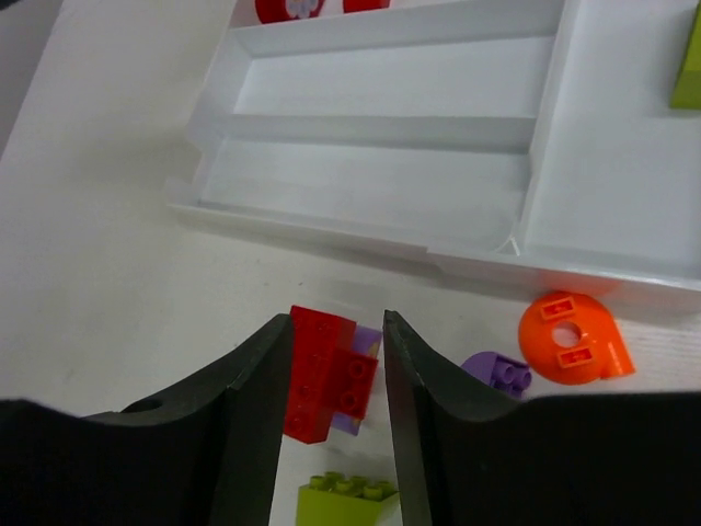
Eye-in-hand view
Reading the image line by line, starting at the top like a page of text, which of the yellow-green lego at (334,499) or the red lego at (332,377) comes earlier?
the red lego
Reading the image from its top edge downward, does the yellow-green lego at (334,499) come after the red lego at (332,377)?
yes
